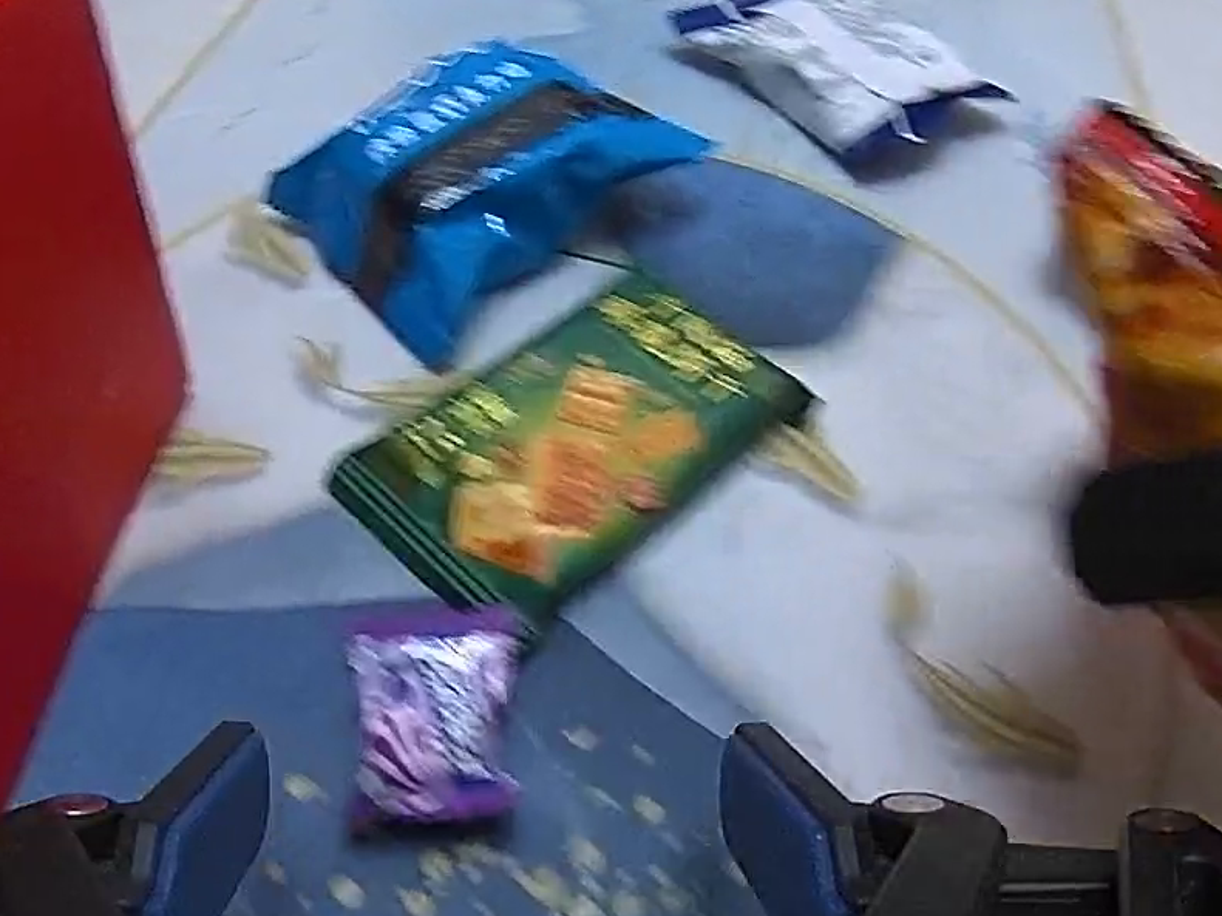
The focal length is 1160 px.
Which is smaller in real life, the small purple candy @ (431, 731) or the blue bag @ (478, 183)?
Answer:
small purple candy
The blue bag @ (478, 183): which way does the white-blue packet @ (833, 57) have to move to get there, right or left?
Answer:
left
In the camera image, is the green packet @ (569, 454) up or down from the blue bag @ (478, 183)?
Answer:
down
Judging by depth from the camera, is the small purple candy @ (431, 731) farther or closer than the white-blue packet @ (833, 57)?
Answer:
closer
The white-blue packet @ (833, 57) is fixed in place; which horizontal direction should the green packet @ (569, 454) be shifted to reach it?
Answer:
right
is the small purple candy @ (431, 731) down or up from the white-blue packet @ (833, 57) in the photo? one word answer
Answer:
down
Is the small purple candy @ (431, 731) positioned on the right or on the left of the white-blue packet @ (833, 57), as seen in the image?
Answer:
left
